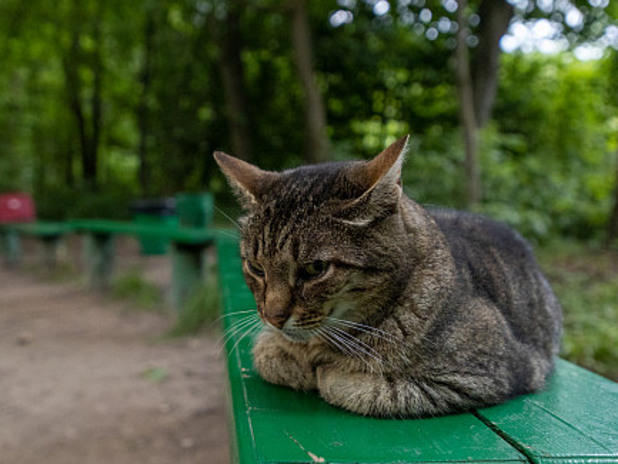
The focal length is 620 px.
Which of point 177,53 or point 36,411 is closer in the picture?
point 36,411

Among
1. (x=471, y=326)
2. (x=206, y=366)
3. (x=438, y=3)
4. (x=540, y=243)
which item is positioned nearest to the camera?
(x=471, y=326)

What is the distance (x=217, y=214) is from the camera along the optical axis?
1051 cm

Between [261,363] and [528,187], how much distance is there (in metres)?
8.10

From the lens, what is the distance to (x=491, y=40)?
1040 centimetres

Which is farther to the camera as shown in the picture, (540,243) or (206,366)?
(540,243)

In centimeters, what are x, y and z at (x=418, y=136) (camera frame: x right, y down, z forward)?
(198, -172, 1141)

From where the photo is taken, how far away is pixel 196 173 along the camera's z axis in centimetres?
1342

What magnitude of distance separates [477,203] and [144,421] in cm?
452

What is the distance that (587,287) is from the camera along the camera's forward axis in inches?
226

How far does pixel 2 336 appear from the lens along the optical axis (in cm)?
568

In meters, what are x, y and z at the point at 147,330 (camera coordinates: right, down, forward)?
(-1.54, 0.94, 5.89)

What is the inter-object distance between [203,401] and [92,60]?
41.9 feet

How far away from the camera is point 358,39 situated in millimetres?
12115

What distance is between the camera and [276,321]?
1591mm

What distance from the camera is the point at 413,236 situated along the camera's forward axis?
1.71 meters

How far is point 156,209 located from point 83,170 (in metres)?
7.38

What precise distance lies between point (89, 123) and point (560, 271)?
46.0 ft

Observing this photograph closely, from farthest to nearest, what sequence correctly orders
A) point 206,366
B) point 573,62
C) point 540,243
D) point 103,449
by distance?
1. point 573,62
2. point 540,243
3. point 206,366
4. point 103,449

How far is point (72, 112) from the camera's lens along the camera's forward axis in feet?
51.6

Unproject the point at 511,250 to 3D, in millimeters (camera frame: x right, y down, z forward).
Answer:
(740, 69, 2312)

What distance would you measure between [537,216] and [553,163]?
330cm

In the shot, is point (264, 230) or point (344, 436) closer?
point (344, 436)
